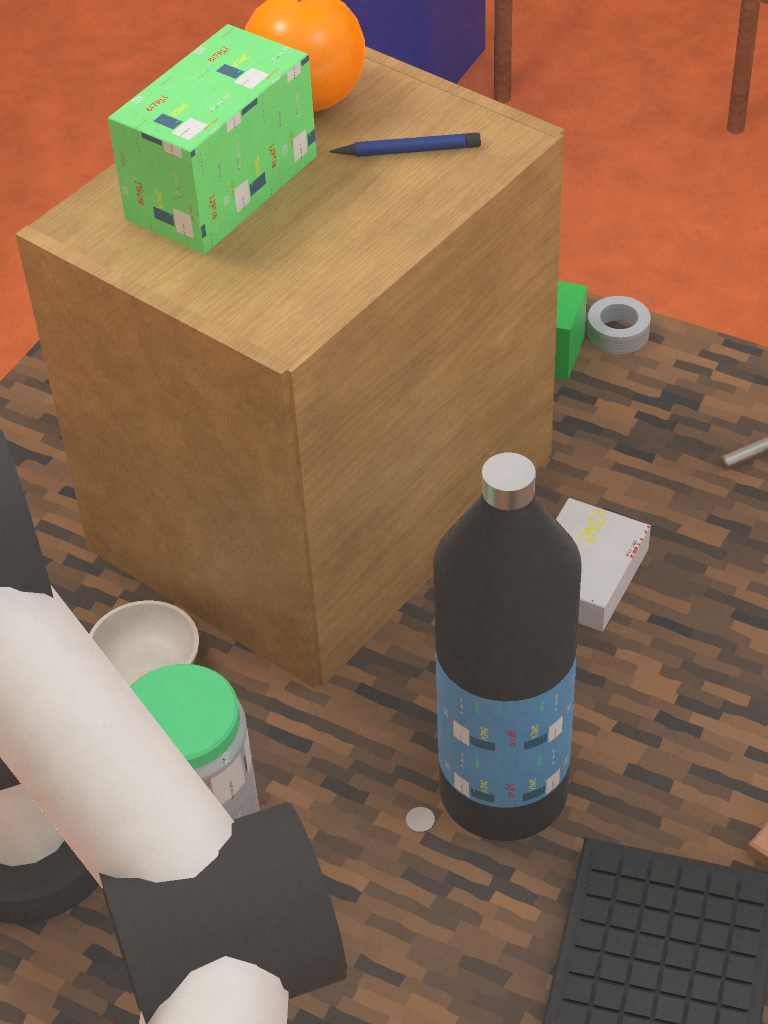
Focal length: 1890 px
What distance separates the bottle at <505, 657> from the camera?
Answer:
1.12 m
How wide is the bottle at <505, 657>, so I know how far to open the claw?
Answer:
0.09 m
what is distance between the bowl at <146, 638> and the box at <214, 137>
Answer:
0.40 m
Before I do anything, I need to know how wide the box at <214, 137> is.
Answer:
0.10 m
